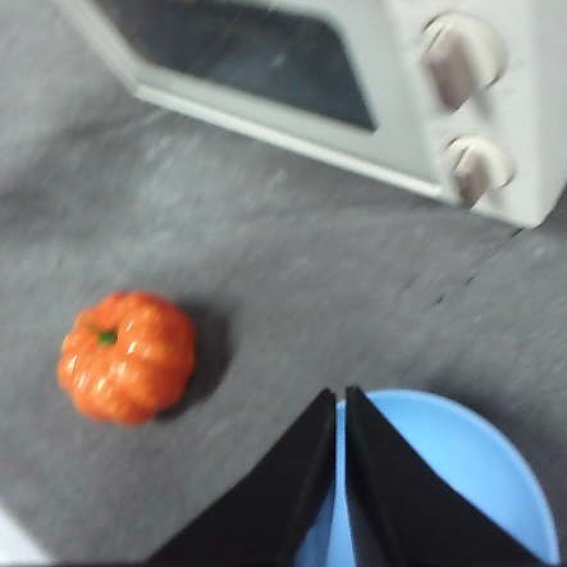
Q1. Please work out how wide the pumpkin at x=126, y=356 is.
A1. 79 mm.

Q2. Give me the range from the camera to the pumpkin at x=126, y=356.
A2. 340 mm.

